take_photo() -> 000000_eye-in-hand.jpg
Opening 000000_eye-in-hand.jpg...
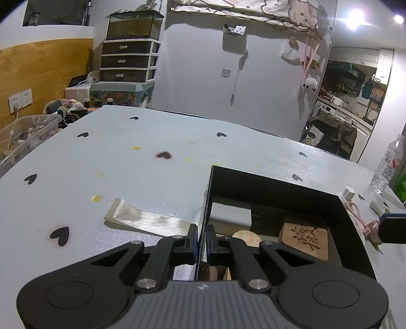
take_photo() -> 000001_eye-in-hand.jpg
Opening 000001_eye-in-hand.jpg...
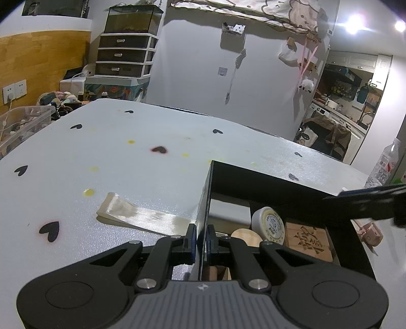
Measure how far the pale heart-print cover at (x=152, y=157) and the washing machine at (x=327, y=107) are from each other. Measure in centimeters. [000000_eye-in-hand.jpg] Estimated: 307.0cm.
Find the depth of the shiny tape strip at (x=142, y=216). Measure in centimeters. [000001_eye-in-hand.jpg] Around 21.4cm.
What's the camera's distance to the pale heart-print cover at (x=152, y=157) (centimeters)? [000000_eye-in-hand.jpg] Its depth is about 34.7cm.
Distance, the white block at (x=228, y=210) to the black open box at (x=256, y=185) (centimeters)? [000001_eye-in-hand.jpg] About 5.0cm apart.
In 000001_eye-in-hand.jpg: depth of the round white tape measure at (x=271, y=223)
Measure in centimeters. That's 21.3cm.
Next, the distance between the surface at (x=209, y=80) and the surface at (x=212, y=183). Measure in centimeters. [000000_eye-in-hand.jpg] Approximately 112.0cm.
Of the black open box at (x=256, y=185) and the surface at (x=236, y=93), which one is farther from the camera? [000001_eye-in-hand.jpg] The surface at (x=236, y=93) is farther.
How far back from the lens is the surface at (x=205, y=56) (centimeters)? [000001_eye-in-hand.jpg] I'd say 101.8cm.
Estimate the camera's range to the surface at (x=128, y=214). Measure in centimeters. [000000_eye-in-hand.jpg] The camera is 22.1cm from the surface at (x=128, y=214).
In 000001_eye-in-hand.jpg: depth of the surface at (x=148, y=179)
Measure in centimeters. 27.3cm.
